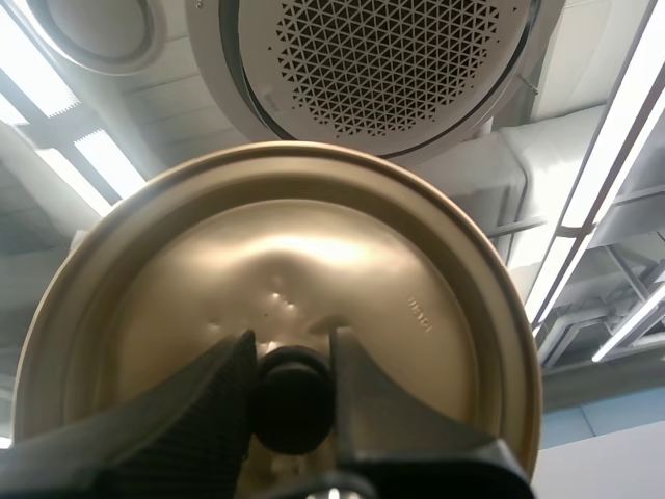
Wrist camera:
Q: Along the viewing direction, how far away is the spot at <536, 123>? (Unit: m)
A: Approximately 1.956 m.
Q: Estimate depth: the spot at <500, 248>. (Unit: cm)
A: Roughly 225.9 cm from the viewpoint.
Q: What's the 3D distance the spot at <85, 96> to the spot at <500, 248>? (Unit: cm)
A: They're about 201.8 cm apart.
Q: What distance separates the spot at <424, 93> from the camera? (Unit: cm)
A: Somewhere near 114.8 cm.
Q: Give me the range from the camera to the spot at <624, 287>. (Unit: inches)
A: Around 139.4 in.
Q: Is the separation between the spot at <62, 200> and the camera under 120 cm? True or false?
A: false
